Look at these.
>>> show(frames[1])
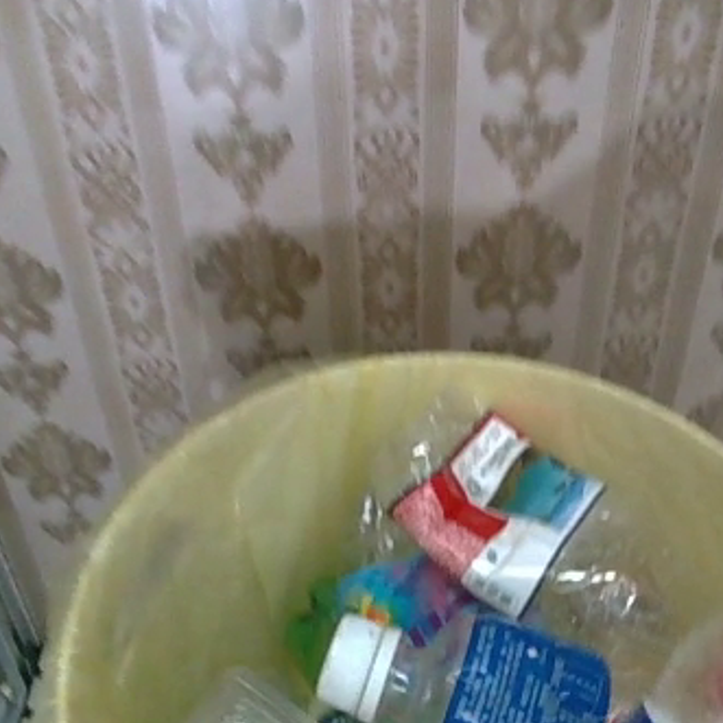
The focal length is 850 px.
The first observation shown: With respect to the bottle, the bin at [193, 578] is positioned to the left in the frame.
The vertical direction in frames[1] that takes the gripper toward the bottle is down.
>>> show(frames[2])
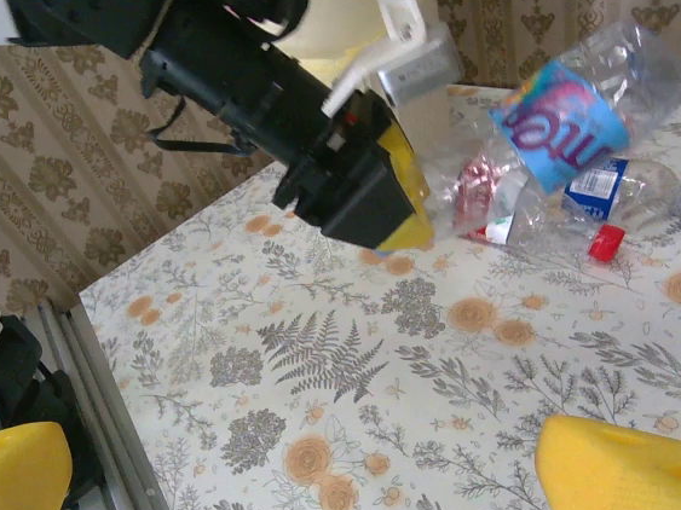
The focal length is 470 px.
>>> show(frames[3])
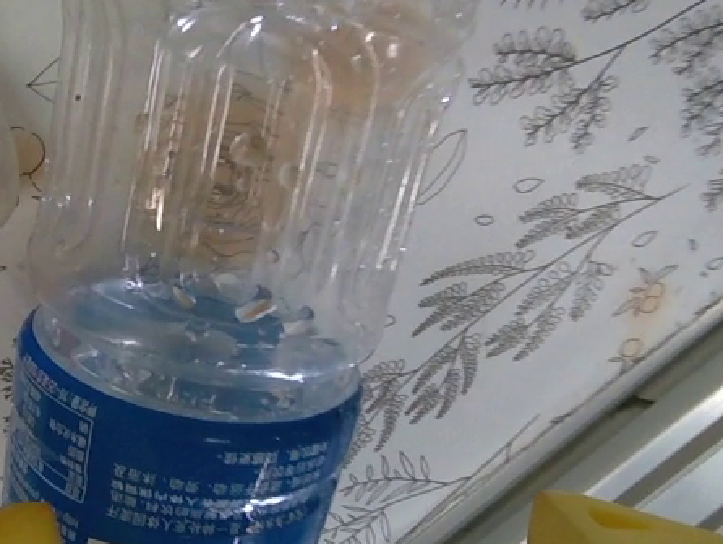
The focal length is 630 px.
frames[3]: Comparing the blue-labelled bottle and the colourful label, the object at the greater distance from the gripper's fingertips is the blue-labelled bottle.
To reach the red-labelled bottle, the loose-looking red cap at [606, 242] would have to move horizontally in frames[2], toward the left.
